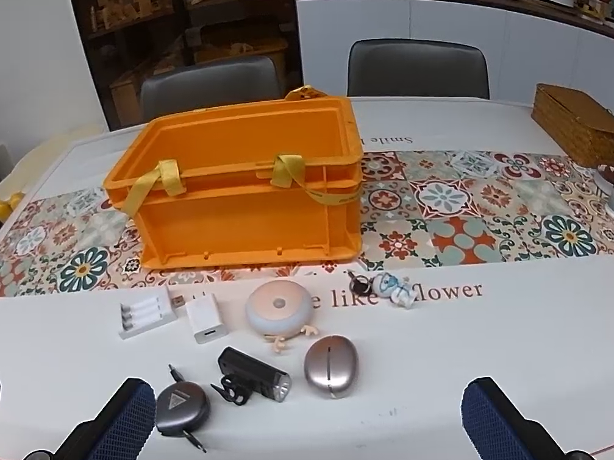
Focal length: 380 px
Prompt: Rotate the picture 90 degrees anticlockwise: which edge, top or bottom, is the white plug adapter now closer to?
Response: bottom

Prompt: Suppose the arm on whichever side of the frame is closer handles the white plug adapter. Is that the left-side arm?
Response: yes

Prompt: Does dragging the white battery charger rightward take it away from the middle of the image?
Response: no

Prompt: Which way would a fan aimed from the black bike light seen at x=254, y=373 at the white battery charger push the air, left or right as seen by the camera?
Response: left

